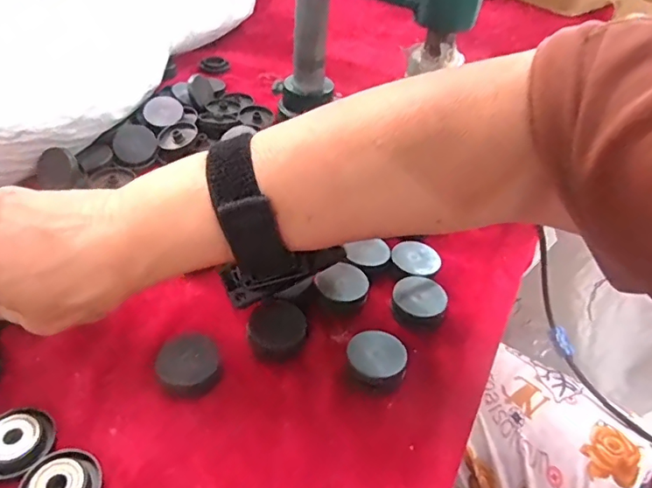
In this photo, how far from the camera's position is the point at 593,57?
0.178 m

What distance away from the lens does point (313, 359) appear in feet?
0.919

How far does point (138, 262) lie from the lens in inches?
8.70

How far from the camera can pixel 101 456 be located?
0.761 feet

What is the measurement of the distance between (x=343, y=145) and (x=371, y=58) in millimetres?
451

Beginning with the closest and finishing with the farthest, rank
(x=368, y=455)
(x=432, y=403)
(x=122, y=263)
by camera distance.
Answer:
(x=122, y=263) < (x=368, y=455) < (x=432, y=403)

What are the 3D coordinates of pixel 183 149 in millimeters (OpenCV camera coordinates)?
(-117, -77, 412)

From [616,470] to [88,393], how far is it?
381 millimetres

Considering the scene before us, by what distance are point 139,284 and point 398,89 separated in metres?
0.144

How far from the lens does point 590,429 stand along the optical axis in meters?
0.404

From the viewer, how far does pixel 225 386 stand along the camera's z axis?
0.873 feet

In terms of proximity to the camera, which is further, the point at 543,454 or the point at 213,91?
the point at 213,91

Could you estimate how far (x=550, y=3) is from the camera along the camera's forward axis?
3.056 ft

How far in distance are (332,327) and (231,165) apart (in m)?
0.121

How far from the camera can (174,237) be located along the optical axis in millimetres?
219

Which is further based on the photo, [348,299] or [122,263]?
[348,299]

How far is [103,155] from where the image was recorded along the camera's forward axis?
393mm

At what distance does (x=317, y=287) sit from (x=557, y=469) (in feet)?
0.837

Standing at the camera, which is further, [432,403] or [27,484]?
[432,403]

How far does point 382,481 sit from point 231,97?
0.373 metres

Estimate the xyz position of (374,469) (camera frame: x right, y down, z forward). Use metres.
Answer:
(0.023, 0.107, 0.239)

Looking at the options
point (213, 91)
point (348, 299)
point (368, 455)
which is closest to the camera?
point (368, 455)

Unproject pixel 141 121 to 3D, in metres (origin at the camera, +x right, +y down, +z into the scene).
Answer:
(-0.156, -0.104, 0.424)
